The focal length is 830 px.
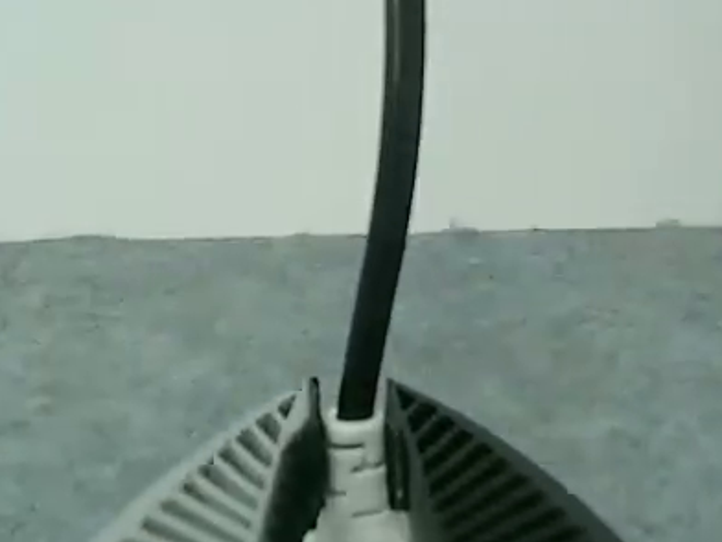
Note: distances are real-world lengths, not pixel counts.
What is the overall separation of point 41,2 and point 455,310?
9.38 inches

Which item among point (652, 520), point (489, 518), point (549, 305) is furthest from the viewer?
point (549, 305)

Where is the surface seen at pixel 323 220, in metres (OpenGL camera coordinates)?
(-0.020, 0.027, -0.443)

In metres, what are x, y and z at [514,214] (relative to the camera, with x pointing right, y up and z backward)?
(0.080, 0.029, -0.425)

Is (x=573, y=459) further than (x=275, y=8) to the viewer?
No

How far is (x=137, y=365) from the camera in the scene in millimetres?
326

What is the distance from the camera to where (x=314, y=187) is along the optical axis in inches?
16.96

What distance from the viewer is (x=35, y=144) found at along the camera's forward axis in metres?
0.430

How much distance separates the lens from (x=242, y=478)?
0.105 m

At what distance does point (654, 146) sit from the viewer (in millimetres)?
400

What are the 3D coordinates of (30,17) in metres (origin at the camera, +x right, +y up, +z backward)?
(-0.152, 0.117, -0.396)

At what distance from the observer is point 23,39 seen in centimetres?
40.1

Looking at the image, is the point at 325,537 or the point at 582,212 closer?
the point at 325,537

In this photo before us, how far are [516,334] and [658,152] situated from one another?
0.482 feet

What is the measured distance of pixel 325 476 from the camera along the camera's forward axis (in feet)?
0.415

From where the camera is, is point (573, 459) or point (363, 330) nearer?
point (363, 330)

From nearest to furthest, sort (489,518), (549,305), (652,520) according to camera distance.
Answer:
(489,518) < (652,520) < (549,305)

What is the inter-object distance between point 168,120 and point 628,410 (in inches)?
10.33

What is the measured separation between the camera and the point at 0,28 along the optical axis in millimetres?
399

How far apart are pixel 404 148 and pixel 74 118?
0.343 metres

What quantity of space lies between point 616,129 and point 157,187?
234mm

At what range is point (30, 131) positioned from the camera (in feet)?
1.397

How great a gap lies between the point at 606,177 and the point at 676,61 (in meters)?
0.065
